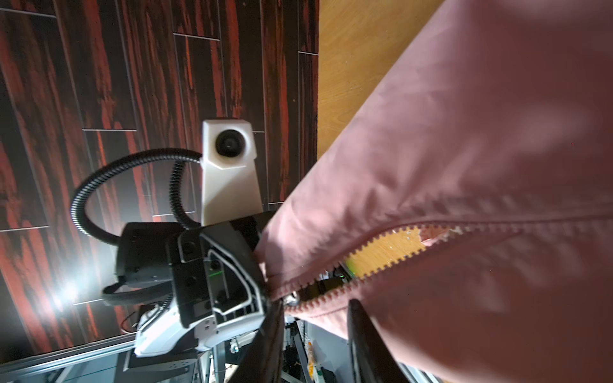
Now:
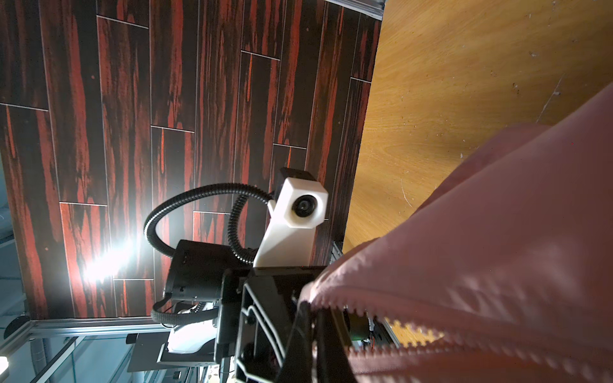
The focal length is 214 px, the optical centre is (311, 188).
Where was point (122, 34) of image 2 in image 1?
[23, 27]
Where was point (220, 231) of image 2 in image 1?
hidden
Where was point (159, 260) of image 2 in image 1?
hidden
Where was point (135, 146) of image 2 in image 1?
[69, 155]
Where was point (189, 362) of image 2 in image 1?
[164, 363]
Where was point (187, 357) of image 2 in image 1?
[161, 358]
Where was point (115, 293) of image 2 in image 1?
[80, 318]
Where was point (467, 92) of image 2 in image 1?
[398, 43]
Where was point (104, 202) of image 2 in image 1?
[44, 223]
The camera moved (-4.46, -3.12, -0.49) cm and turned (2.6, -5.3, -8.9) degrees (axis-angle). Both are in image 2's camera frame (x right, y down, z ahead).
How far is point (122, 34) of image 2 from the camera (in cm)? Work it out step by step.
In image 1: (23, 27)
Lens distortion: small, but non-square pixels can throw off triangulation
Estimated depth: about 54.0 cm
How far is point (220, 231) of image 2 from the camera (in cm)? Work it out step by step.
In image 1: hidden, so can't triangulate
Estimated depth: about 70.7 cm
